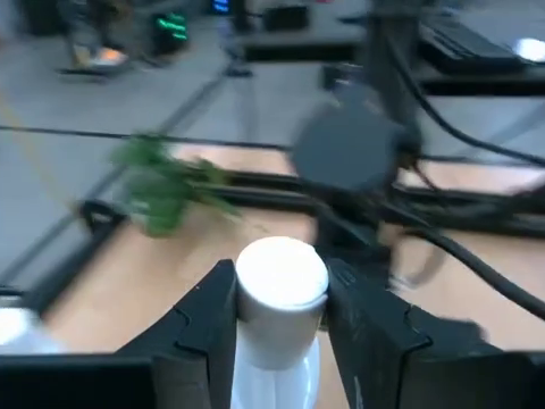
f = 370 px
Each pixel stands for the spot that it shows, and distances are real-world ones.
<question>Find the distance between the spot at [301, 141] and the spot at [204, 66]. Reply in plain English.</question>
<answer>Best guess: 4284 millimetres.</answer>
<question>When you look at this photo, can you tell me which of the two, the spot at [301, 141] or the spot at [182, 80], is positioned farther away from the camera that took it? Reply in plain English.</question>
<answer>The spot at [182, 80] is the more distant one.</answer>
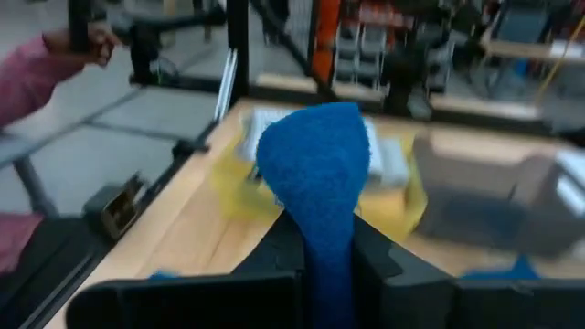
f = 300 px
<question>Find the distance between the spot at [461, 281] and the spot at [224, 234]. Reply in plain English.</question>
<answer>Best guess: 344 millimetres.</answer>
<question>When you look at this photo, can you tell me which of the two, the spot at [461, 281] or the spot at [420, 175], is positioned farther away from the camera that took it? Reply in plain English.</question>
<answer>The spot at [420, 175] is the more distant one.</answer>
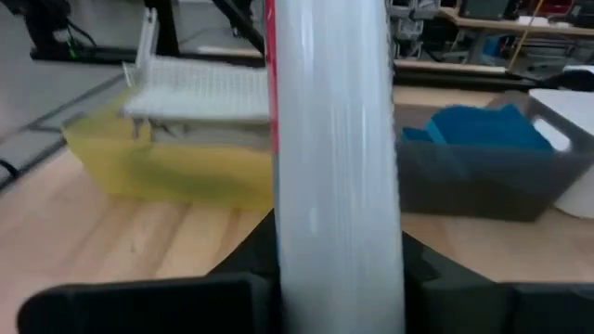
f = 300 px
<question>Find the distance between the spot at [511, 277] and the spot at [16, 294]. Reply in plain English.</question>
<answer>Best guess: 359 millimetres.</answer>
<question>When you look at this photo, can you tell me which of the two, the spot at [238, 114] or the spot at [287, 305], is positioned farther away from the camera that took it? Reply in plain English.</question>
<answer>The spot at [238, 114] is the more distant one.</answer>
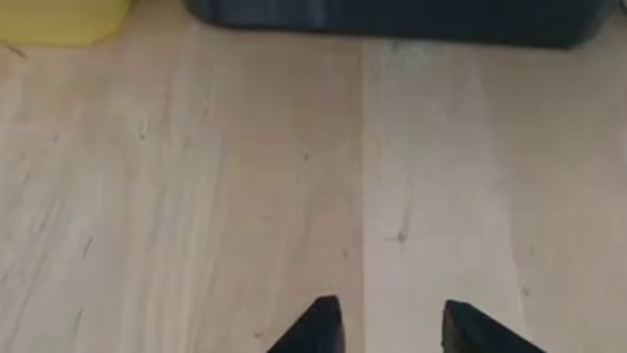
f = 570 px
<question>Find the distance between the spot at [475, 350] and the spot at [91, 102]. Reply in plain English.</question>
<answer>Best guess: 171 millimetres.</answer>
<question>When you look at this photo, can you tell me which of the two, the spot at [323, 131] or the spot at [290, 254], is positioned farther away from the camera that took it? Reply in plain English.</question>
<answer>The spot at [323, 131] is the more distant one.</answer>
